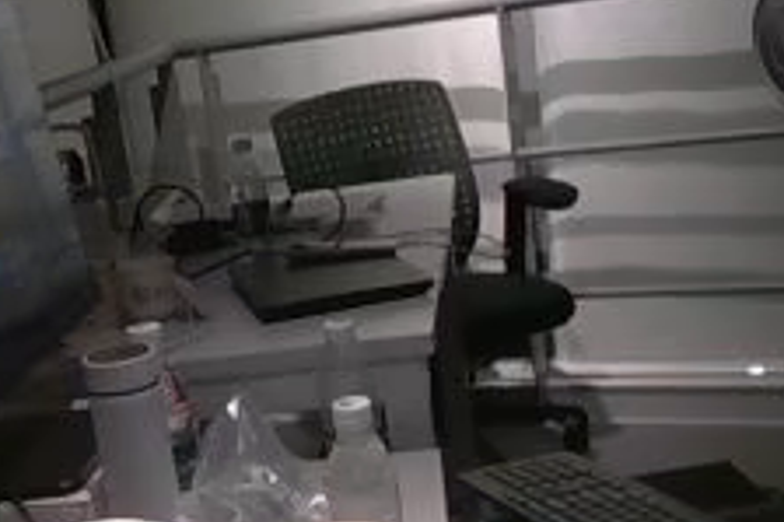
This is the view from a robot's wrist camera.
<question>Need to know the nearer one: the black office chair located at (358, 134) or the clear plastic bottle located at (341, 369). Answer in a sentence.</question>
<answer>Of the black office chair located at (358, 134) and the clear plastic bottle located at (341, 369), the shallower in depth is the clear plastic bottle.</answer>
